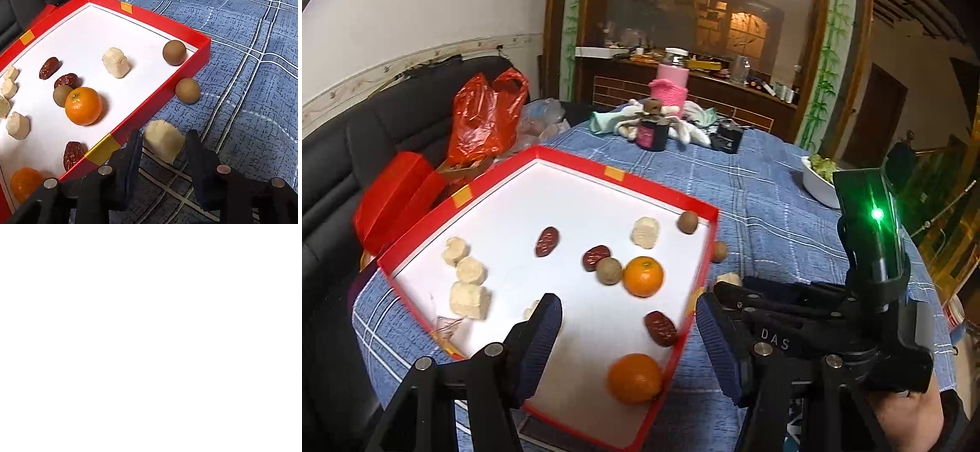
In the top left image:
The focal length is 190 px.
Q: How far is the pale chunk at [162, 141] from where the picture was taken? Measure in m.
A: about 0.109m
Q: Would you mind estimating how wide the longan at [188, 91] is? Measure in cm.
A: about 2.1cm
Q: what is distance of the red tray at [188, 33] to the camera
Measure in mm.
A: about 183mm
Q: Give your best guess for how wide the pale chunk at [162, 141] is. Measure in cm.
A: about 2.7cm
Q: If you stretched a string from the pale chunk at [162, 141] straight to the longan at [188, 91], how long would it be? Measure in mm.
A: about 52mm
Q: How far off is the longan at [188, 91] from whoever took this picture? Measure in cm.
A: about 14.6cm
